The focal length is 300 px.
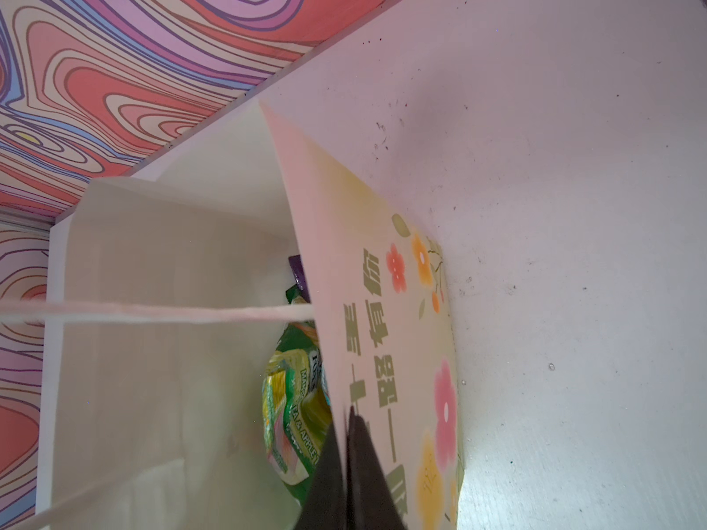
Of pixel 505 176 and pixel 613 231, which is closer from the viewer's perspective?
pixel 613 231

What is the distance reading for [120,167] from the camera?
24.04 inches

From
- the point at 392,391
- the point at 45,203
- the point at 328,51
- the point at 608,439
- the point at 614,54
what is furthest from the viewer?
the point at 45,203

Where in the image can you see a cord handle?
[119, 312]

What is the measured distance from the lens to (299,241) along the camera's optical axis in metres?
0.09

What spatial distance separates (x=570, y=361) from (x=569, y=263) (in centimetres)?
8.4

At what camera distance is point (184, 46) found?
42.9 cm

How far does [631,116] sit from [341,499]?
1.258ft

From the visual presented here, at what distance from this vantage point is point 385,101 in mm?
387

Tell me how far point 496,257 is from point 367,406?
0.845 feet

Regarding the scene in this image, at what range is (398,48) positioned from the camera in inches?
15.45

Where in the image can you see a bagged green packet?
(293, 403)

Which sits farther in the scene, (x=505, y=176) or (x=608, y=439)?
(x=505, y=176)

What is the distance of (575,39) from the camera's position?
0.31 meters

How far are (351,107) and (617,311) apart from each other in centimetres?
36.2

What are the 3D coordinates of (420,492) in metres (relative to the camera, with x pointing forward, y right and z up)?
(0.132, 0.029, -0.094)

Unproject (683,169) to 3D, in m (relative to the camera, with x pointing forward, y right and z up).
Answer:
(0.266, 0.281, 0.077)

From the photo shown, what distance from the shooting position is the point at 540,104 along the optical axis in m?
0.32

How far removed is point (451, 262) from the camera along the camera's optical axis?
0.33m
